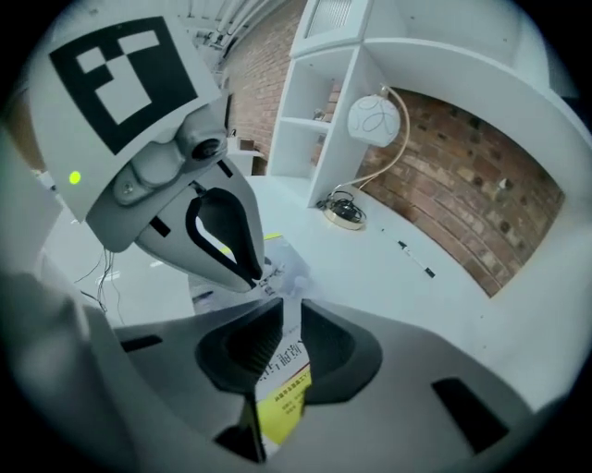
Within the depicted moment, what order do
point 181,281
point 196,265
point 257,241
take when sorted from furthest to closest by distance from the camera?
point 181,281 > point 257,241 > point 196,265

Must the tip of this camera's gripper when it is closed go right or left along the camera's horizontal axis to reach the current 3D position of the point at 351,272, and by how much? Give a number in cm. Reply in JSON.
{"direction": "right", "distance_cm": 12.4}

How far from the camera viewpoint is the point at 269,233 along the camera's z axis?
0.316m

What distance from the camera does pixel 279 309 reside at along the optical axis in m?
0.100

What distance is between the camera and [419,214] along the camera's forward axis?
0.411 metres

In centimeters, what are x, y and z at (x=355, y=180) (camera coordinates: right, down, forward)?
(17.8, -14.9, 38.3)

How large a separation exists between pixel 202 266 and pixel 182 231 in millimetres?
26

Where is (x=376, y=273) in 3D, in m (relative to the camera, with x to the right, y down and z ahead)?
(0.185, 0.100, 0.289)

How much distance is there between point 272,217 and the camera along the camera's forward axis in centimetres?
36.7

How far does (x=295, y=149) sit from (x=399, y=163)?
17.04 inches

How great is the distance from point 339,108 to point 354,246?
35.6 centimetres

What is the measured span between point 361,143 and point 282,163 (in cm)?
33.5

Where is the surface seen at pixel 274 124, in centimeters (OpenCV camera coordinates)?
(-17.1, -85.6, 95.4)

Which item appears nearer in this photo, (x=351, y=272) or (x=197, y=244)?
(x=197, y=244)

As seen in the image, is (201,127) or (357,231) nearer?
(201,127)

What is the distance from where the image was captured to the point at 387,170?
0.468 m

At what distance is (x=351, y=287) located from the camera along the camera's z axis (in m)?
0.246

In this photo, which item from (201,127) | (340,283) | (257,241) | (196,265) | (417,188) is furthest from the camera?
(417,188)

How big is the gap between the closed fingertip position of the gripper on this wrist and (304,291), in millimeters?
109

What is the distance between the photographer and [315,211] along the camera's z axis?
0.446m

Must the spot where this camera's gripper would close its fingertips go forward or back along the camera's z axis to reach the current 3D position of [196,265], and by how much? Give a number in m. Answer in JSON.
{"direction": "back", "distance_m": 0.029}

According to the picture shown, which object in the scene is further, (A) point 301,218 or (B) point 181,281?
(A) point 301,218

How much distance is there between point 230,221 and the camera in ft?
0.403

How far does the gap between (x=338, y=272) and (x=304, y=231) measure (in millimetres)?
133

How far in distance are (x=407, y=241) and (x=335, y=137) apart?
409mm

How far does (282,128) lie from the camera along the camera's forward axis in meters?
0.482

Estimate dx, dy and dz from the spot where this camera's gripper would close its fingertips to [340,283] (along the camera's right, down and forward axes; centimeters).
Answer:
(9.3, 4.7, 14.3)
